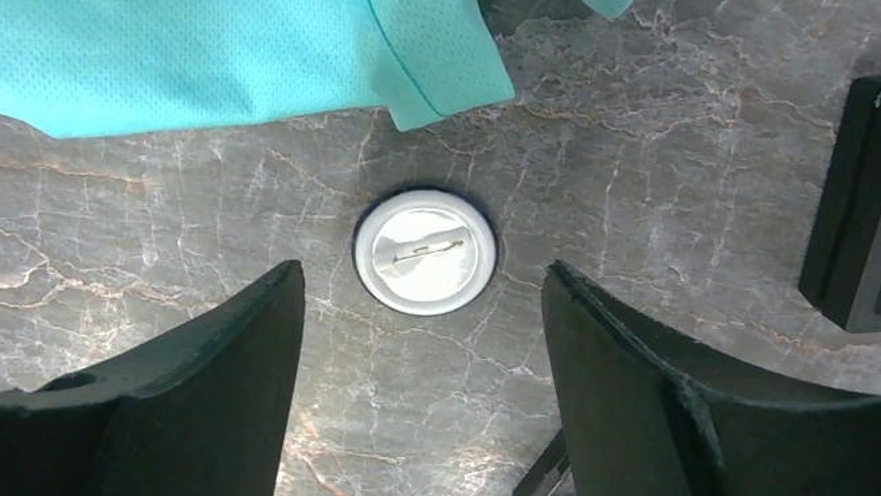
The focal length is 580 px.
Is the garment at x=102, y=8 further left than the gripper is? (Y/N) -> Y.
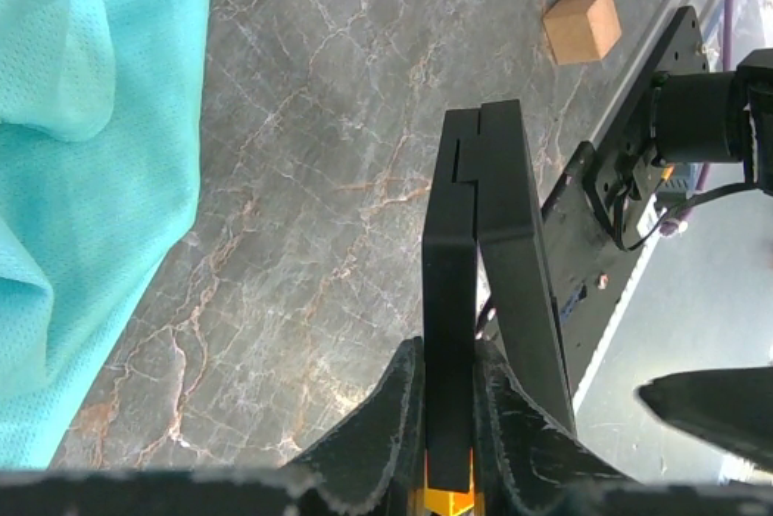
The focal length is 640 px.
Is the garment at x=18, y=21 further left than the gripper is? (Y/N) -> Y.
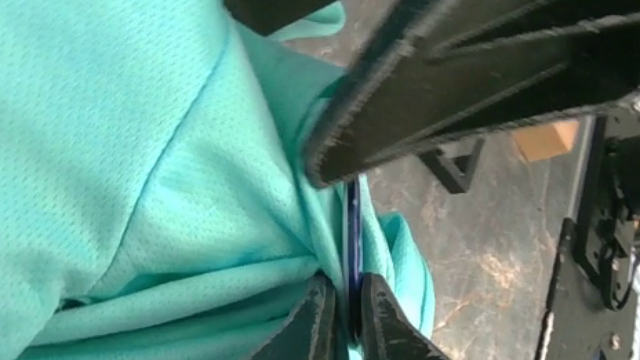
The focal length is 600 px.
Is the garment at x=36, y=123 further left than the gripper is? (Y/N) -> Y.
